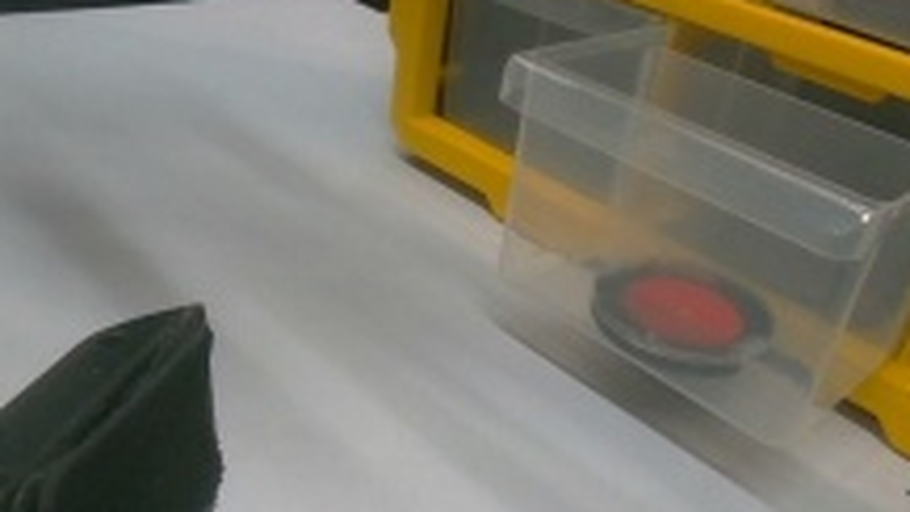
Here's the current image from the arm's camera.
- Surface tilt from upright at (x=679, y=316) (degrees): 5°
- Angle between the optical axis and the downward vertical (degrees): 61°
